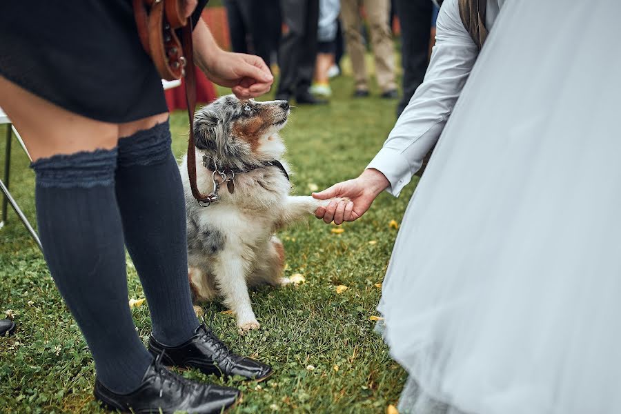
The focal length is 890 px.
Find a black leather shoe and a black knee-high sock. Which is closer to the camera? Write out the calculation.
Black leather shoe: pixel (210, 356), depth ≈ 165.7 cm
Black knee-high sock: pixel (91, 260), depth ≈ 137.6 cm
Depths: 137.6 < 165.7
Closer to the camera: black knee-high sock
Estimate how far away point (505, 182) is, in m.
1.39
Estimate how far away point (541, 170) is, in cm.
136.1
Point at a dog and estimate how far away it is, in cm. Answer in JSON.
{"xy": [239, 203], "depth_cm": 198.8}
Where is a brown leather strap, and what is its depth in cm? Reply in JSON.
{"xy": [191, 108], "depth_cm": 150.4}
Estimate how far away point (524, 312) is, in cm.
134.2
